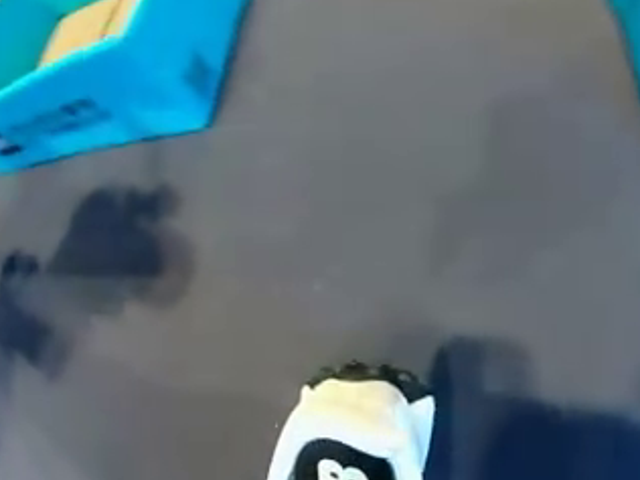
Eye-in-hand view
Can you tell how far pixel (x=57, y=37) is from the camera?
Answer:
The range from the camera to pixel (x=57, y=37) is 21.3 in.
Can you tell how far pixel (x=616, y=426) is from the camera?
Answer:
The range from the camera to pixel (x=616, y=426) is 9.2 in.
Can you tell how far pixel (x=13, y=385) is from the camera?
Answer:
The range from the camera to pixel (x=13, y=385) is 14.8 in.
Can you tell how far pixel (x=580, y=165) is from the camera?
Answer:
The range from the camera to pixel (x=580, y=165) is 11.8 in.
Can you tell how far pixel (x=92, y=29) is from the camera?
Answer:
The range from the camera to pixel (x=92, y=29) is 20.2 in.
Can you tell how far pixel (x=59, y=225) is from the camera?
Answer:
The range from the camera to pixel (x=59, y=225) is 16.3 in.
